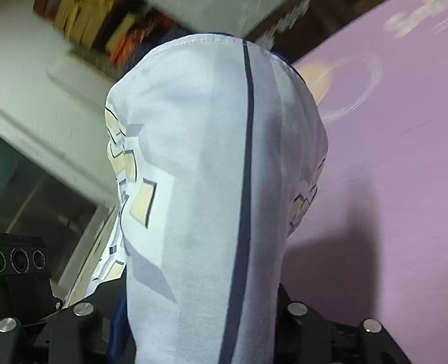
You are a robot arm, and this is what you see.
- Give me the depth of the spot at <200, 358>. In centimetres, please.
= 6.4
- Give me the depth of the spot at <332, 240>. In centimetres, please.
= 25.3
- Give me the depth of the spot at <79, 74>. In centimetres, please.
= 129.5
